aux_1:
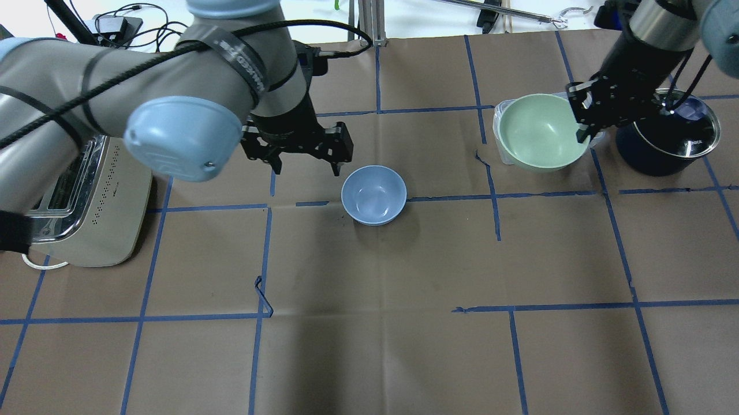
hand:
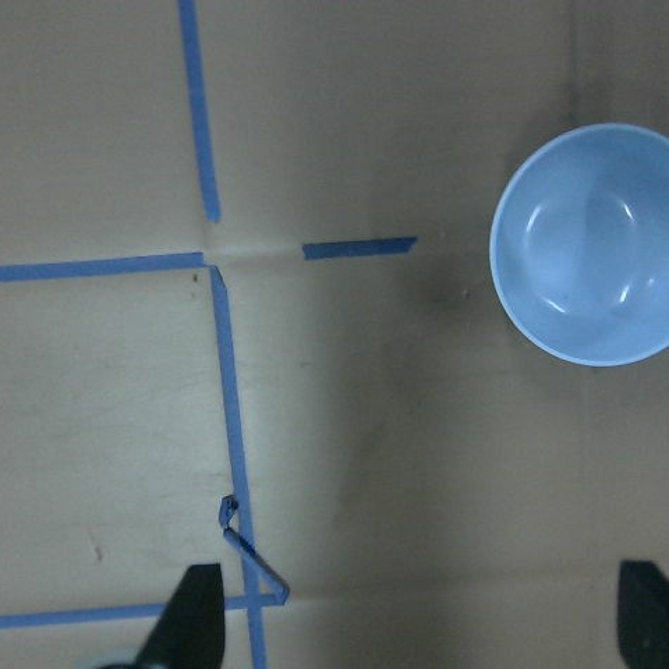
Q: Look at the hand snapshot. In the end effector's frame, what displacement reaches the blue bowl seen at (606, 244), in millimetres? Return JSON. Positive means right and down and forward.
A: {"right_mm": 132, "down_mm": -87, "forward_mm": 260}
